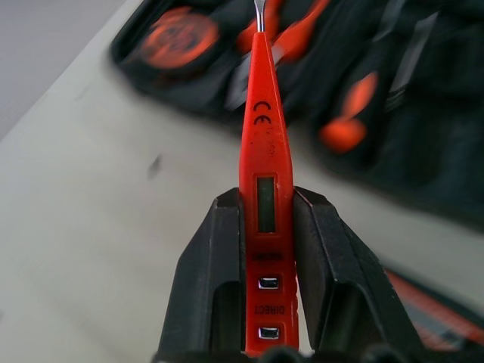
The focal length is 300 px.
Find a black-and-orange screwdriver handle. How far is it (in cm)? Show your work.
Pixel: (266, 188)
Edge pixels: (240, 194), (293, 192)
Apparent size = √((293 - 240)² + (194 - 192)²) = 53 px
Real size ≈ 1.6 cm
Depth = focal length · real size / apparent size = 300 · 1.6 / 53 = 9.1 cm
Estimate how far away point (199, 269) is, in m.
0.062
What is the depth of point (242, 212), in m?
0.079
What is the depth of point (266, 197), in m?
0.087
